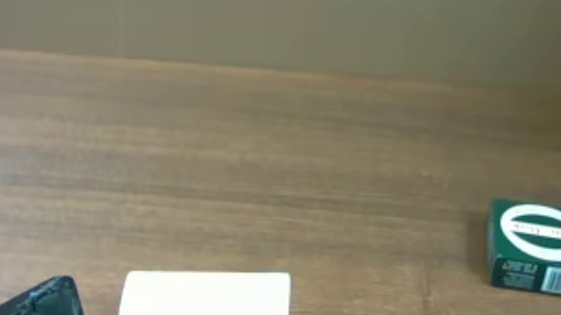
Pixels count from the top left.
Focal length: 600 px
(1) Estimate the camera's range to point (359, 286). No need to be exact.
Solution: 37 cm
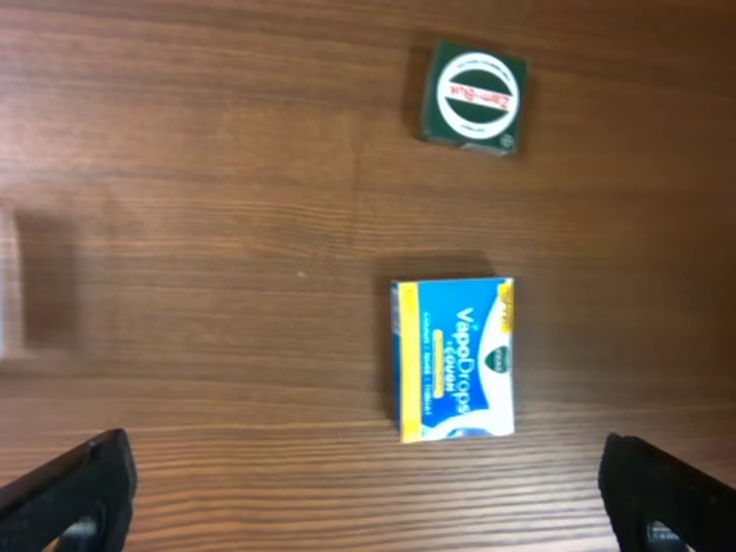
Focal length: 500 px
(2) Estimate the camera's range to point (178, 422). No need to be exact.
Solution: 35 cm
